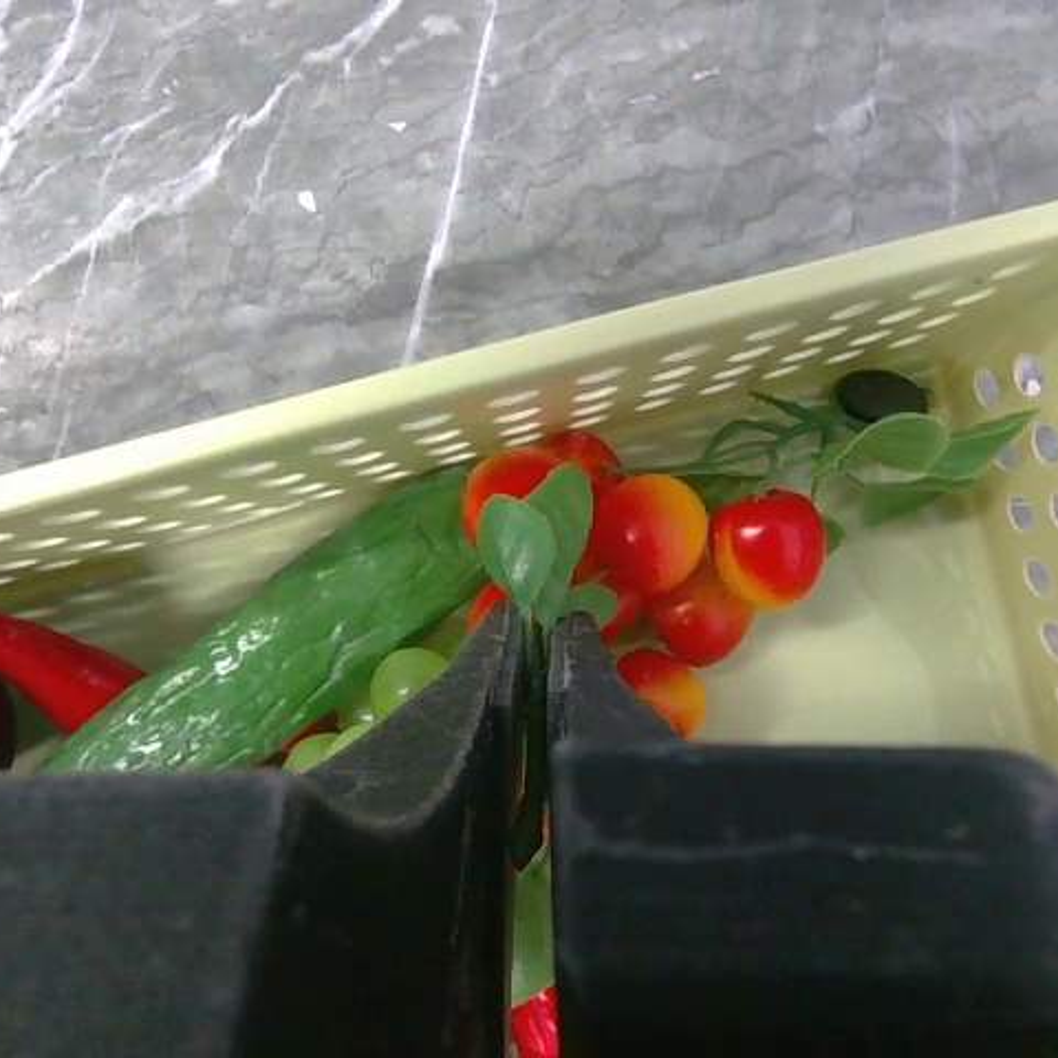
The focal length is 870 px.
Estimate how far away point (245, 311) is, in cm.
21.0
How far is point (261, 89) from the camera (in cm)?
21.0
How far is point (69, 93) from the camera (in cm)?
20.8
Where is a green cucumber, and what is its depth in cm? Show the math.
Location: (283, 662)
Edge pixels: (242, 605), (329, 715)
Size in pixels = sqrt((329 - 242)^2 + (715 - 605)^2) = 140 px
Actual size ≈ 2.9 cm
Distance from the camera = focal length * actual size / size in pixels = 870 * 2.9 / 140 = 18.0 cm
